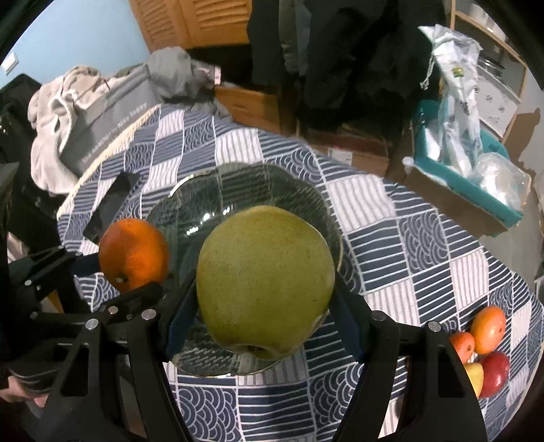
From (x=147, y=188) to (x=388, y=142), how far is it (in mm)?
685

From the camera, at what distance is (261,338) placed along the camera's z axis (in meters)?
0.075

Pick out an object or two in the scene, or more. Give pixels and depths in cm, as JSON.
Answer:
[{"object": "orange", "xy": [134, 253], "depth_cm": 13.2}, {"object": "large green pear", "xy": [265, 279], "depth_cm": 7.6}]

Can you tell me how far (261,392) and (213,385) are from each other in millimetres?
55

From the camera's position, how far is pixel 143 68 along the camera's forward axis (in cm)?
37.0

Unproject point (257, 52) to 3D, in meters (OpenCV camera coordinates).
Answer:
(-0.016, -0.454, 0.437)

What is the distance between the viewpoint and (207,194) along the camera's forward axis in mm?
269

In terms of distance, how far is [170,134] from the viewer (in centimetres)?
38.2

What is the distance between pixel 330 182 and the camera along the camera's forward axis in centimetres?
25.5

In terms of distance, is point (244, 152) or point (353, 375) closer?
point (353, 375)

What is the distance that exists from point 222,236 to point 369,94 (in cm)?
54.7

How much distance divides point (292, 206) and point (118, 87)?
0.516 meters

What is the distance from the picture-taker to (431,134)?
1.149 feet

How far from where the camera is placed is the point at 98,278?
242 millimetres

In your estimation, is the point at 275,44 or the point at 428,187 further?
the point at 275,44

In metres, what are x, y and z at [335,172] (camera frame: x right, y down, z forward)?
(0.095, -0.062, 0.258)

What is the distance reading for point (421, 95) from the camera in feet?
1.095

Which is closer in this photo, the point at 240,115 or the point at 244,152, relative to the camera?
the point at 244,152
